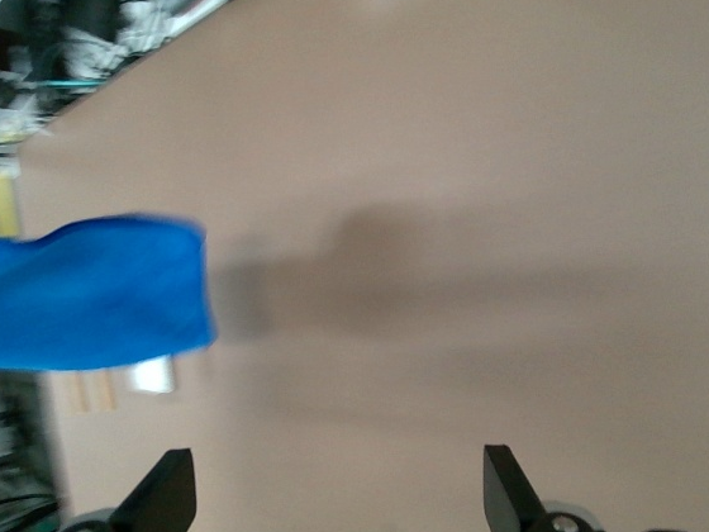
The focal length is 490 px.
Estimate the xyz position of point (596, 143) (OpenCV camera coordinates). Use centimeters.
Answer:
(19.9, -10.0, 39.4)

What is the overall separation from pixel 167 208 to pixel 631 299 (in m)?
0.689

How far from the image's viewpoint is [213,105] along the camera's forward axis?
708 millimetres

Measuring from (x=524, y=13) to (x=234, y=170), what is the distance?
1.389 feet

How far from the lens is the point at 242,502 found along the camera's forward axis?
2.505 feet

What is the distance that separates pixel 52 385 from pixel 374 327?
1.058 m

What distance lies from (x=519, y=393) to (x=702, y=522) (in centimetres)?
16.8

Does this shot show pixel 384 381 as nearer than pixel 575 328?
No

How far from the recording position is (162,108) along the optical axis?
789mm

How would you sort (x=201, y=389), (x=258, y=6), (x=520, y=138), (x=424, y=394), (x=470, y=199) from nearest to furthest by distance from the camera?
(x=520, y=138), (x=470, y=199), (x=424, y=394), (x=258, y=6), (x=201, y=389)

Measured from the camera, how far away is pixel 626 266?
390 millimetres

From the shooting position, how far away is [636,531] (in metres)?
0.402

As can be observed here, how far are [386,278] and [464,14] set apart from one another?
27.1 cm

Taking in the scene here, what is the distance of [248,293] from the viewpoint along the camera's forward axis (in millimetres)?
699

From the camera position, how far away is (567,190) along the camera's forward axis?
1.354 feet

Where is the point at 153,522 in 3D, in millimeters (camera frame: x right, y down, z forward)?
(-50, 64, 121)

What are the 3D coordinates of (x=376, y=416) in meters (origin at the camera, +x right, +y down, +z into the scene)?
(0.026, 0.176, 0.571)

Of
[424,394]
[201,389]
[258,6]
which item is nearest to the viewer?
[424,394]

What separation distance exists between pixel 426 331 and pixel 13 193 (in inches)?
48.60

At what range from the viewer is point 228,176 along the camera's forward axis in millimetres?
702

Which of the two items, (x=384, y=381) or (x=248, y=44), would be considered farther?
(x=248, y=44)

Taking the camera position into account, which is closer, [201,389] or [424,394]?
[424,394]

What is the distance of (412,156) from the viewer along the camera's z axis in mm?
507
